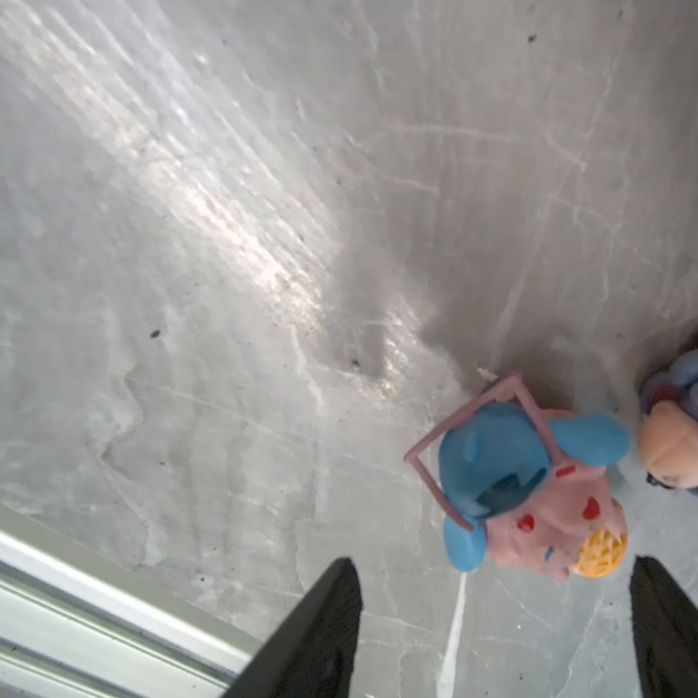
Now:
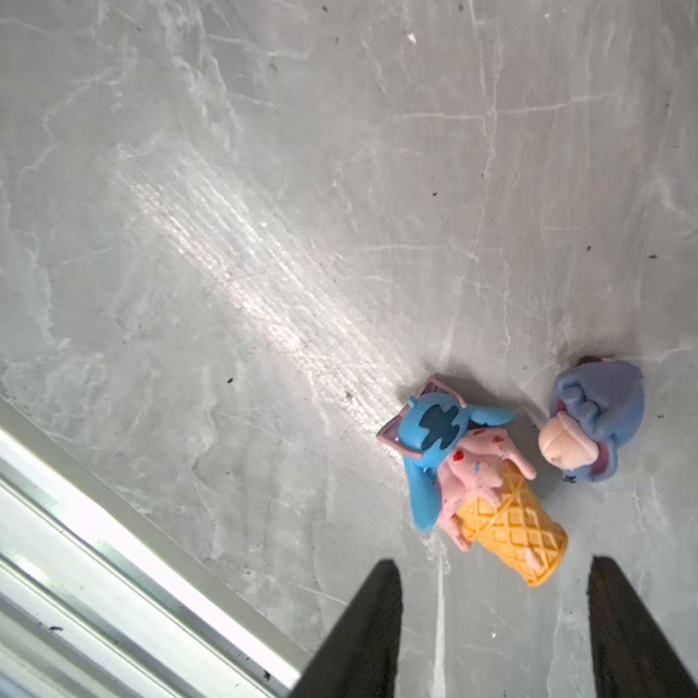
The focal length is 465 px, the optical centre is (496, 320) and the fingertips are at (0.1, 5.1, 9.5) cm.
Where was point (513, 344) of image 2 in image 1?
[611, 302]
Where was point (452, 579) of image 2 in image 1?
[478, 577]
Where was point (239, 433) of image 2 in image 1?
[177, 411]
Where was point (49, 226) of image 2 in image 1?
out of view
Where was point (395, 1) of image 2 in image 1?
out of view
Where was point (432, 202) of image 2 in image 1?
[526, 54]
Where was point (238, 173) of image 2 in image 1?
out of view
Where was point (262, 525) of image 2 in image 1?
[221, 526]
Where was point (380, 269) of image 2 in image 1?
[420, 167]
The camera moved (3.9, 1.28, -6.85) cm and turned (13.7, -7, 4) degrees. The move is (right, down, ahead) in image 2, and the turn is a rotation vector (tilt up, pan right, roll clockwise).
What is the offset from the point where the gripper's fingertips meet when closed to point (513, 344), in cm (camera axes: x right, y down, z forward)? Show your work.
In image 1: (611, 302)
Lens distortion: small
With the camera's turn undone = (611, 302) rotated by (-13.7, 7, -4) degrees = (679, 405)
Shift in x = 679 - 513 = 166 px
Pixels from centre = 679 - 496 = 183 px
Depth = (focal length × move right - pixels from centre × move ahead) / shift = (465 × 3.9 - 183 × (-6.85)) / 166 = (1813.5 - (-1253.55)) / 166 = 3067.05 / 166 = 18.5 cm
Right of the camera = (x - centre x) × depth / focal length = (513 - 496) × 18.5 / 465 = 0.7 cm
Down from the camera = (y - centre y) × depth / focal length = (344 - 320) × 18.5 / 465 = 1.0 cm
From the fingertips = (right, down, depth) - fingertips = (0.7, 1.0, 18.5) - (0.1, 5.1, 9.5) = (0.6, -4.1, 9.0) cm
Between the fingers? no
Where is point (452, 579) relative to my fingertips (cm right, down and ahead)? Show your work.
In image 1: (478, 577)
Lens distortion: small
With the camera's turn undone = (478, 577) rotated by (-13.7, 7, -4) degrees = (563, 749)
Shift in y = 749 - 579 = 170 px
Pixels from centre = 749 - 320 = 429 px
Depth = (focal length × move down - pixels from centre × move ahead) / shift = (465 × 1.28 - 429 × (-6.85)) / 170 = (595.2 - (-2938.65)) / 170 = 3533.85 / 170 = 20.8 cm
Right of the camera ≈ -2.0 cm
Down from the camera ≈ 10.8 cm
From the fingertips = (right, down, depth) - fingertips = (-2.0, 10.8, 20.8) - (0.1, 5.1, 9.5) = (-2.1, 5.7, 11.3) cm
Between the fingers? no
